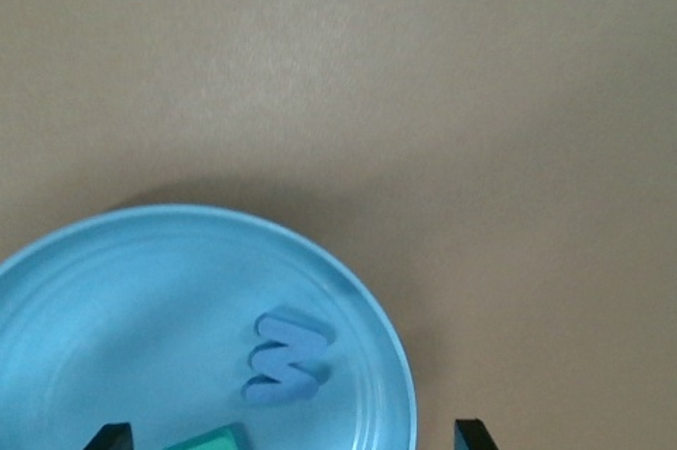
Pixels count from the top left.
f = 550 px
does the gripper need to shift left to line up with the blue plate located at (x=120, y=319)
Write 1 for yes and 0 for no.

1

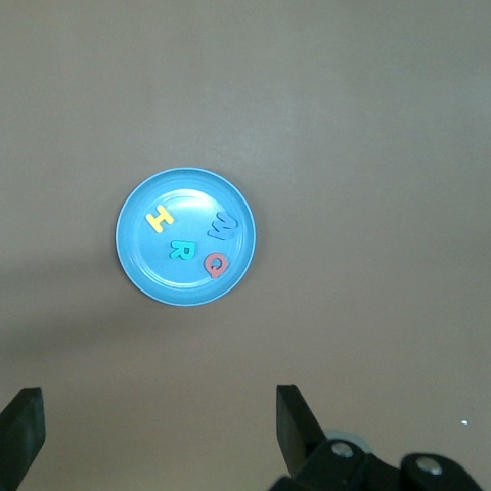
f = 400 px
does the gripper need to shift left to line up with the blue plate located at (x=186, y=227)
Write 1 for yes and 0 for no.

0

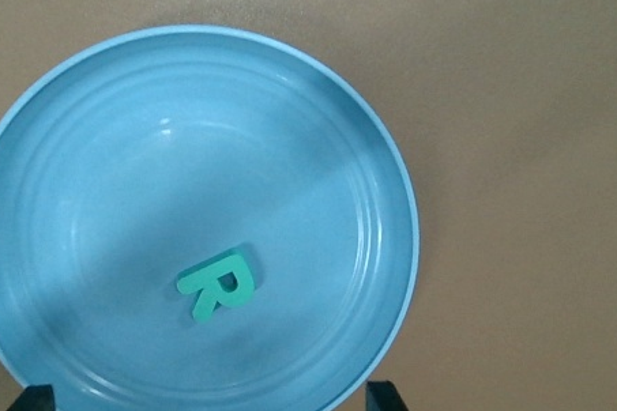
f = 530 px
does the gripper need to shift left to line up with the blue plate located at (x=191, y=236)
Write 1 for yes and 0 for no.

1

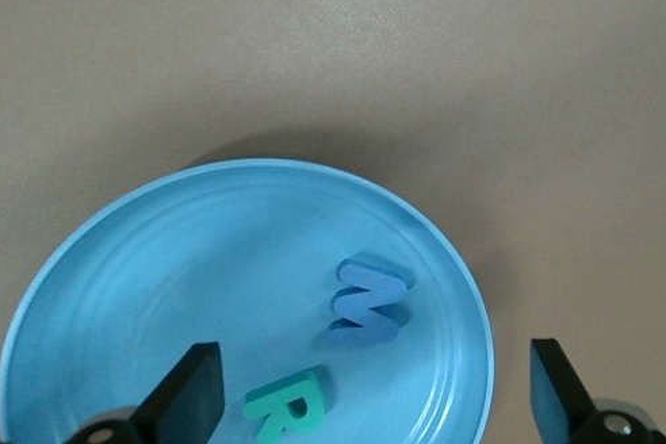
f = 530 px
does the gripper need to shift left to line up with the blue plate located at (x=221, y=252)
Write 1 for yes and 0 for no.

1

